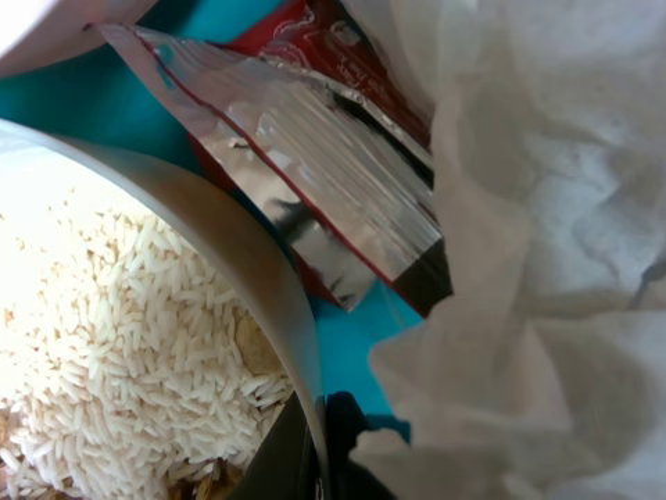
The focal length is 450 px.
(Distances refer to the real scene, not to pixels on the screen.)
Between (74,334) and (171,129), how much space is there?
0.169 ft

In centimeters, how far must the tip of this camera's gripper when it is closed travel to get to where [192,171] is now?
6.0

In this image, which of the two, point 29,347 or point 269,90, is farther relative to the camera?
point 29,347

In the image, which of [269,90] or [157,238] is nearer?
[269,90]

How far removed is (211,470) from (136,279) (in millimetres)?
49

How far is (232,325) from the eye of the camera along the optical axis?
0.102 meters

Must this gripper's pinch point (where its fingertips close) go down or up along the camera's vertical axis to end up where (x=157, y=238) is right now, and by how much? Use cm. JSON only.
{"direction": "up", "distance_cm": 3.7}

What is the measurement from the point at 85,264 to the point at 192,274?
0.99 inches

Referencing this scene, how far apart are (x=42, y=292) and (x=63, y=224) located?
17 millimetres

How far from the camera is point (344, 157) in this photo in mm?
69

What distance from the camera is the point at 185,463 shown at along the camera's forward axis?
107mm

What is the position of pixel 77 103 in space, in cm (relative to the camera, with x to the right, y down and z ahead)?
(-5.8, -3.3, 9.9)

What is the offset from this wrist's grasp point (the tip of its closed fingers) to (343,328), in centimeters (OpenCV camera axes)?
(0.5, -1.5, 1.7)

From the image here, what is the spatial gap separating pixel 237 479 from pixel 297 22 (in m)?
0.102

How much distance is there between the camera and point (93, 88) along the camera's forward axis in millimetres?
98

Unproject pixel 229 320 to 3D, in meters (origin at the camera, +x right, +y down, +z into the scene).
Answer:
(-0.023, 0.016, 0.102)

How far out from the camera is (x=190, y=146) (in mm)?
100

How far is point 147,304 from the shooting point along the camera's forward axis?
0.332 feet

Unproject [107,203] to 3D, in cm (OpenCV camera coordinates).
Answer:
(-5.0, -1.0, 9.9)

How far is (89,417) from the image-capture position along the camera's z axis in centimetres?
10.1

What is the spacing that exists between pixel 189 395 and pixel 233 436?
15 millimetres

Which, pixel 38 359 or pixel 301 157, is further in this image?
pixel 38 359

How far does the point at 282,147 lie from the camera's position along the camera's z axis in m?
0.069

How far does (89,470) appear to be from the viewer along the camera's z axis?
0.335 feet
